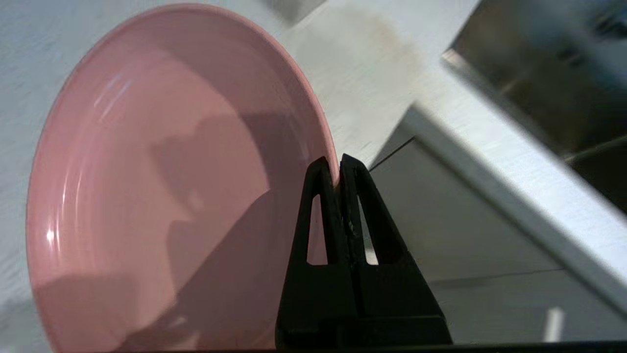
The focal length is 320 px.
the point at (305, 56) depth from viewpoint: 37.5 centimeters
closer to viewer the point at (276, 27) vs the point at (113, 264): the point at (113, 264)
distance camera to the point at (91, 161): 19.3 centimeters
the point at (102, 238) camera range: 19.0 centimeters
lens-to-point at (130, 178) distance: 19.2 centimeters
the point at (95, 141) camera distance: 19.2 centimeters
point-to-point distance the point at (305, 56)–the point at (102, 238): 28.5 centimeters
